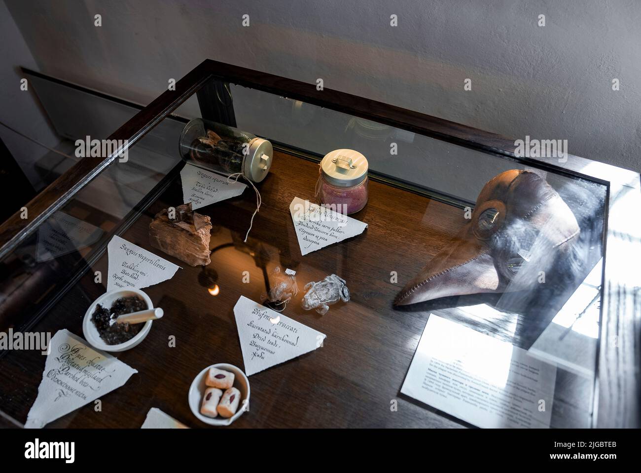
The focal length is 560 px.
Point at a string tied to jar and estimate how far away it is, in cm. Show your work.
Position in the image: (257, 198)
Edge pixels: (241, 172), (246, 242)
Apparent size = √((246 - 241)² + (242 - 172)²) = 70 px
Physical size ≈ 12.5 cm
Depth = focal length × physical size / apparent size = 560 × 12.5 / 70 = 100.0 cm
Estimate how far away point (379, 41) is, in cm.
114.2
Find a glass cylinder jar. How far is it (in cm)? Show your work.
Position in the image: (226, 149)
Edge pixels: (180, 136), (271, 163)
Apparent size = √((271 - 180)² + (163 - 136)²) = 95 px
Physical size ≈ 17.0 cm
Depth = focal length × physical size / apparent size = 560 × 17.0 / 95 = 100.2 cm
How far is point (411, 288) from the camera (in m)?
0.847
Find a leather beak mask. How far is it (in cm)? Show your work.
Position in the image: (499, 241)
Edge pixels: (395, 304), (562, 199)
Apparent size = √((562 - 395)² + (304 - 199)²) = 197 px
Physical size ≈ 29.2 cm
Depth = focal length × physical size / apparent size = 560 × 29.2 / 197 = 83.0 cm
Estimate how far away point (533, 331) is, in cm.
77.1
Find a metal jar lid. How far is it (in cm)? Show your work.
Position in the image: (344, 167)
Edge pixels: (320, 167), (367, 168)
Apparent size = √((367 - 320)² + (168 - 167)²) = 47 px
Physical size ≈ 7.5 cm
Depth = focal length × physical size / apparent size = 560 × 7.5 / 47 = 89.4 cm
